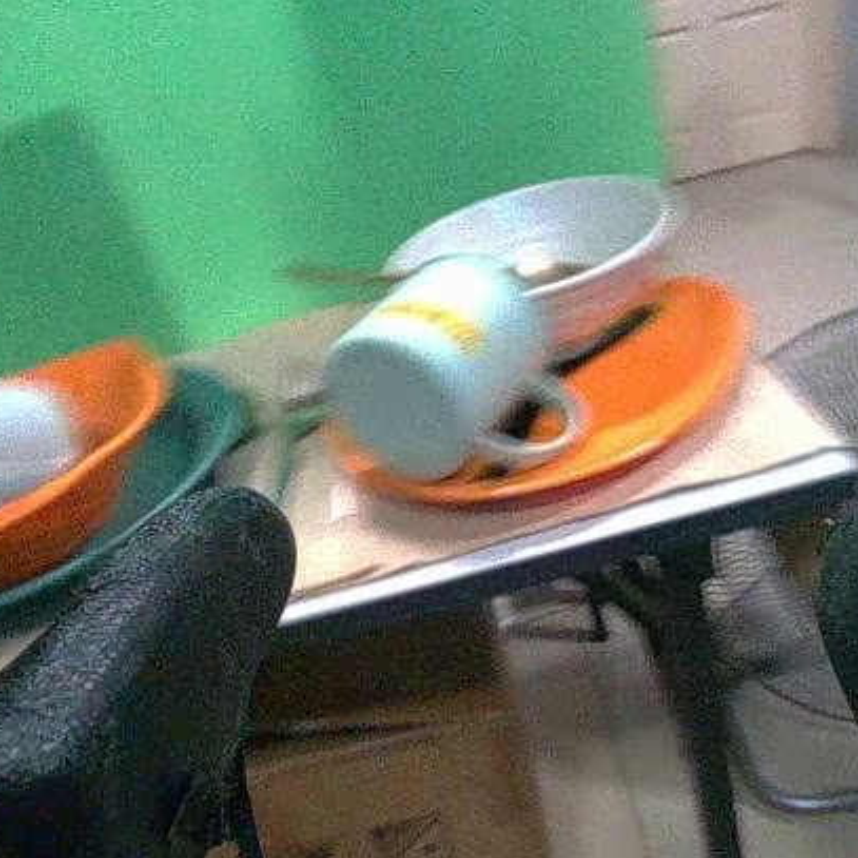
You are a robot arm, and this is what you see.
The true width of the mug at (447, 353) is 10.0 cm.
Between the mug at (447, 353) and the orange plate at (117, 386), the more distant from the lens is the orange plate.
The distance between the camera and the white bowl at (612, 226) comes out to 49.2 cm.
